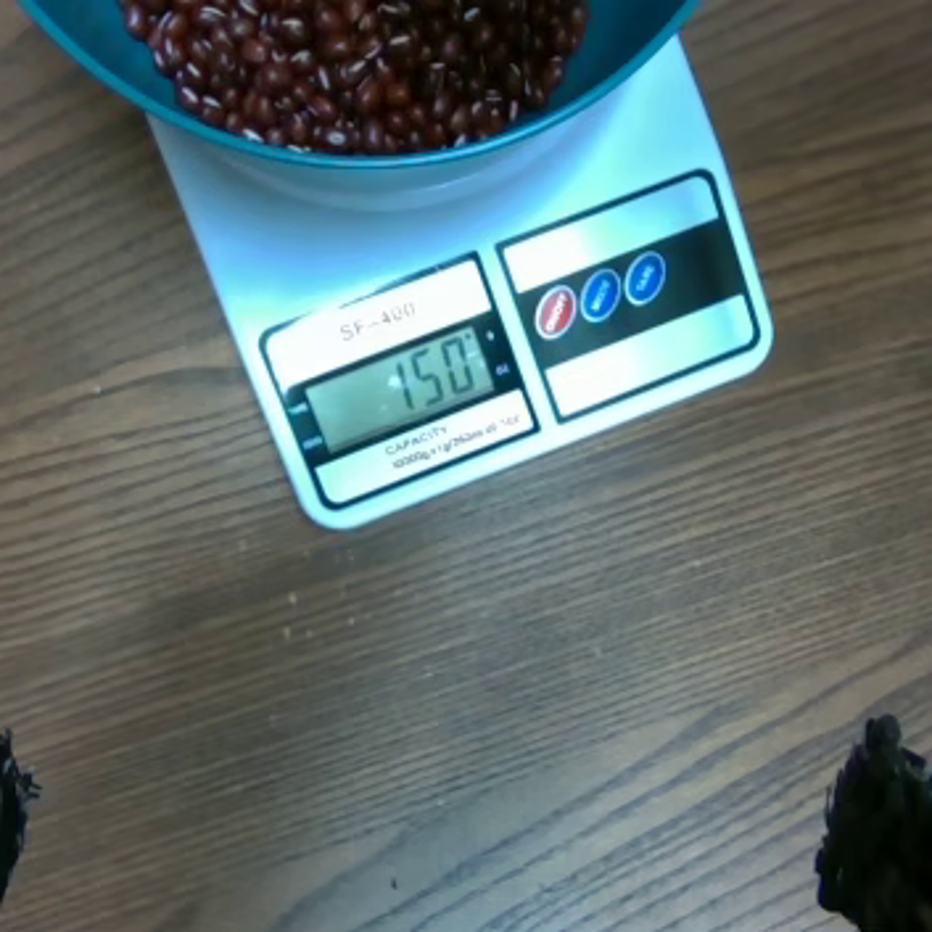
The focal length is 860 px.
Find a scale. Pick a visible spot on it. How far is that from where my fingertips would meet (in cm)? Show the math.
Where the fingertips would meet: pixel (432, 782), depth ~ 9.5 cm
Scale: pixel (471, 328), depth ~ 25.0 cm
Forward = object depth - fingertip depth = 25.0 - 9.5 = 15.5 cm
Right of the fingertips ~ 1.0 cm
Down from the fingertips ~ -7.7 cm
Distance = sqrt(forward**2 + right**2 + down**2) = sqrt(15.5**2 + 1.0**2 + (-7.7)**2) = 17.3 cm
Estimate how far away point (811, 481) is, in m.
0.278
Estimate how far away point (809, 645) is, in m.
0.279
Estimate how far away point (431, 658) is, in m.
0.271
